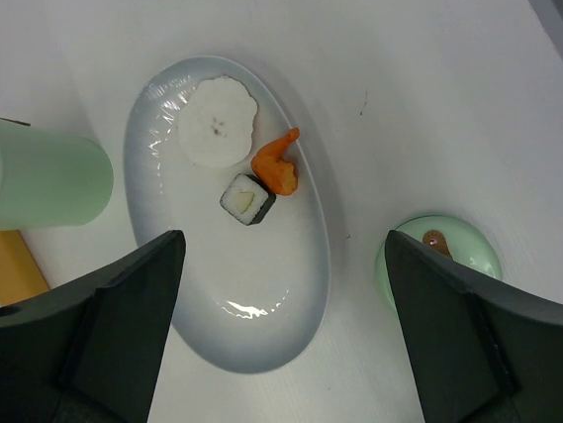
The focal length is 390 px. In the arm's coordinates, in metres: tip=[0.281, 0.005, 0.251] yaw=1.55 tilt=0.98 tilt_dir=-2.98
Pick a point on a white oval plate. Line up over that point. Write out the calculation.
White oval plate: at (249, 308)
Where the gripper would land: (350, 229)
Error right in the picture ≈ -0.102 m
Error up in the picture ≈ -0.079 m
Picture right, in the arm's axes = (cos(yaw), sin(yaw)) = (cos(1.55), sin(1.55)) = (0.021, 1.000)
Picture up, in the arm's axes = (-sin(yaw), cos(yaw)) = (-1.000, 0.021)
Move = error right * picture right + error up * picture up = -0.102 * (0.021, 1.000) + (-0.079) * (-1.000, 0.021) = (0.077, -0.104) m
Target = tip + move = (0.281, 0.005) + (0.077, -0.104) = (0.358, -0.099) m
Length of the move = sqrt(0.077^2 + (-0.104)^2) = 0.129 m
Lined up already (within 0.02 m)? 0.129 >= 0.02, so no
